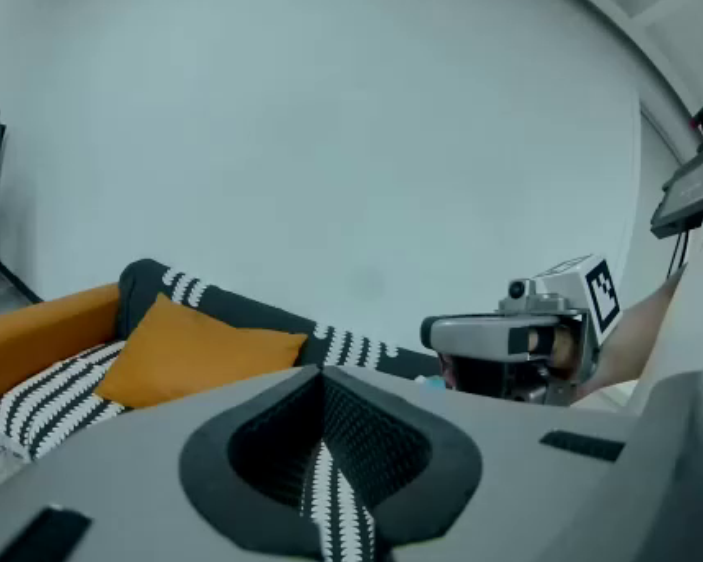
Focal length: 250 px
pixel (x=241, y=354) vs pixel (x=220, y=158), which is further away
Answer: pixel (x=220, y=158)
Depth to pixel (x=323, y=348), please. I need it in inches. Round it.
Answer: 33
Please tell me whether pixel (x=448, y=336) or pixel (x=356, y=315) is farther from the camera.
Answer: pixel (x=356, y=315)
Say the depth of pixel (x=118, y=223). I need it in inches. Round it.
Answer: 29
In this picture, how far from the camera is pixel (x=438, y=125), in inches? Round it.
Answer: 31
